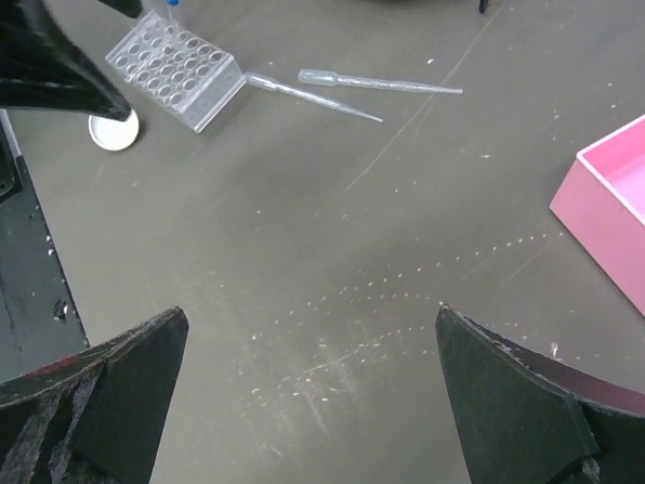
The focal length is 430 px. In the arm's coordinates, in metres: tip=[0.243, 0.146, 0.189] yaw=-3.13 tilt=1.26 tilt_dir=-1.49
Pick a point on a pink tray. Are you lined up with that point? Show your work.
Pink tray: at (610, 199)
Spot straight below the gripper: (363, 378)
Gap right in the image ≈ 0.158 m
Gap up in the image ≈ 0.090 m
Image right, in the arm's axes = (cos(yaw), sin(yaw)) = (cos(-3.13), sin(-3.13)) = (-1.000, -0.012)
Image up, in the arm's axes = (-sin(yaw), cos(yaw)) = (0.012, -1.000)
Move = gap right · image right + gap up · image up = 0.158 · (-1.000, -0.012) + 0.090 · (0.012, -1.000) = (-0.157, -0.092) m
New position = tip + move = (0.243, 0.146) + (-0.157, -0.092) = (0.086, 0.054) m
Distance to move = √((-0.157)² + (-0.092)²) = 0.182 m
Lined up (within 0.02 m)? 0.182 ≥ 0.02, so no
